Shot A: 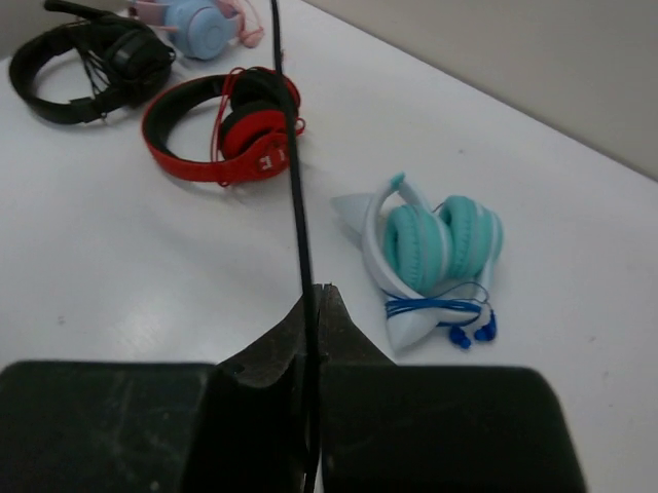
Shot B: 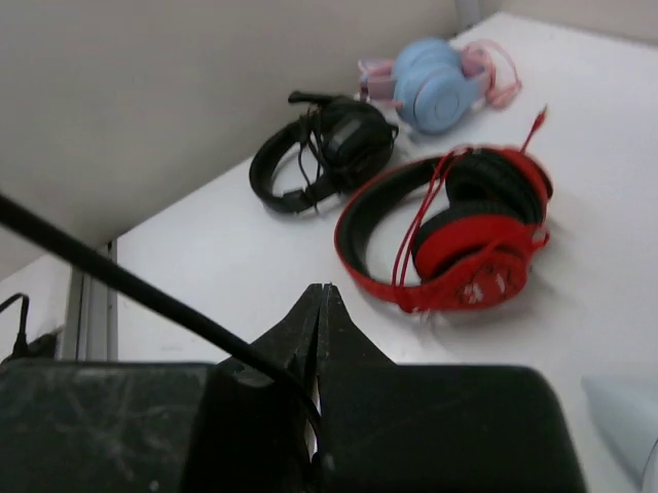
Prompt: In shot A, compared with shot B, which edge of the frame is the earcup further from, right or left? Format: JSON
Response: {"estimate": "right"}

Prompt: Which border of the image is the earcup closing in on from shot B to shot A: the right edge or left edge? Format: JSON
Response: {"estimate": "left edge"}

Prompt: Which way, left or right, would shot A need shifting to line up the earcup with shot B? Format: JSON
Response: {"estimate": "right"}

